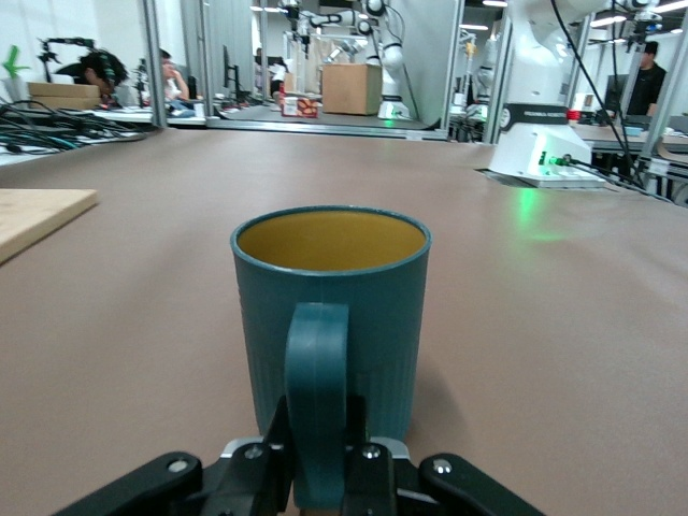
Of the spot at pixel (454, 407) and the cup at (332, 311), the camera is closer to the cup at (332, 311).
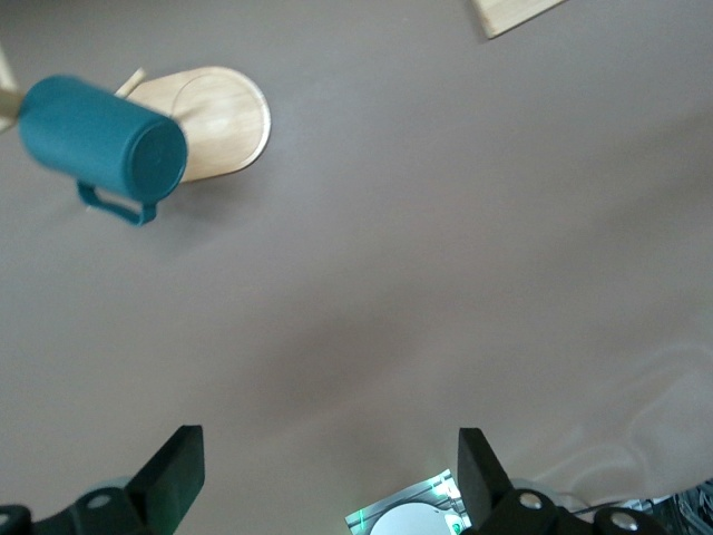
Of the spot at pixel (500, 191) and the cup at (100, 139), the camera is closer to the cup at (100, 139).
